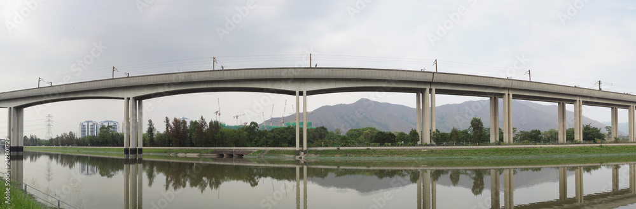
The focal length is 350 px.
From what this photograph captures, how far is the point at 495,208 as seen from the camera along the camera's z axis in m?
12.7

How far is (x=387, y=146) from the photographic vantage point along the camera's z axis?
4319 cm

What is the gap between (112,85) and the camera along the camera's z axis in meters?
47.5

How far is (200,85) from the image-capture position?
44.9m

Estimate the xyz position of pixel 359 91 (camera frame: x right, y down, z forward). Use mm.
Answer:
(5701, -1812, 48406)

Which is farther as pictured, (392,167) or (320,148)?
(320,148)

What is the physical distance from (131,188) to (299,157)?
2339cm

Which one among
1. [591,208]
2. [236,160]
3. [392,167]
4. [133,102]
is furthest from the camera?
[133,102]

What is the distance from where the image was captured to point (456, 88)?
152ft

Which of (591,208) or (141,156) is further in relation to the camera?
(141,156)

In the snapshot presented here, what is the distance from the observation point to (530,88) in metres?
50.7

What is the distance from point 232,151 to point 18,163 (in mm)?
23165

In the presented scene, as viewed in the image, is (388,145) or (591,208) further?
(388,145)

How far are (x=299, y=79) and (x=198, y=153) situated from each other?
783 inches

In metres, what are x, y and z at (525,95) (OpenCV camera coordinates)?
(31.13, -1.39, 52.38)

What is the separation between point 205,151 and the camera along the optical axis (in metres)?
50.8

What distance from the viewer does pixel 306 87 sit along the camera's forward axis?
139 ft

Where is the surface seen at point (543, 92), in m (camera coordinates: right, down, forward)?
(34.05, -1.87, 52.59)

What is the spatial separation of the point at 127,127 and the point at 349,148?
30.4 metres

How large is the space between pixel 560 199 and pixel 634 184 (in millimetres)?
8121

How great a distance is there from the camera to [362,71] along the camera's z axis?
42.6m

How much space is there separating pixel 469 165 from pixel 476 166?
0.81 metres

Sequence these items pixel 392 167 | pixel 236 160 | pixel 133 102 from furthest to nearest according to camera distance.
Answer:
1. pixel 133 102
2. pixel 236 160
3. pixel 392 167
